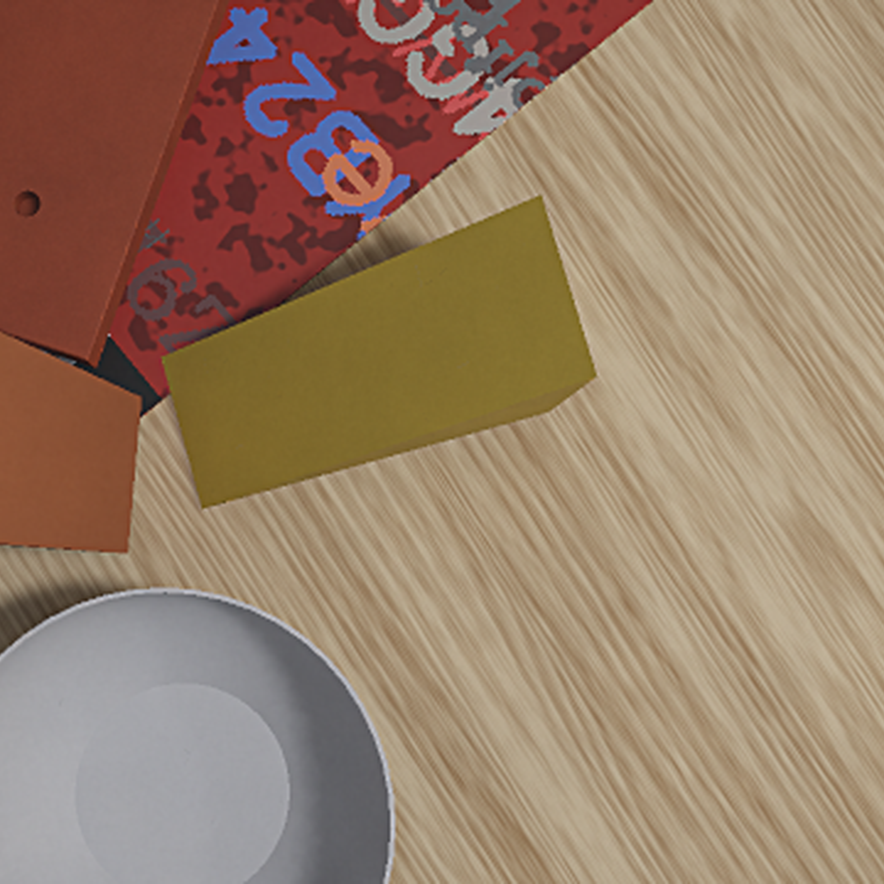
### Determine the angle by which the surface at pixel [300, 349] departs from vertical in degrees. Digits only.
58

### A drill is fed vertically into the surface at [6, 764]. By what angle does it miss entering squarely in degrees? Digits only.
52

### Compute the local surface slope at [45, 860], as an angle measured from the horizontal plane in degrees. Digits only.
44

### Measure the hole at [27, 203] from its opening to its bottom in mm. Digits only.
6

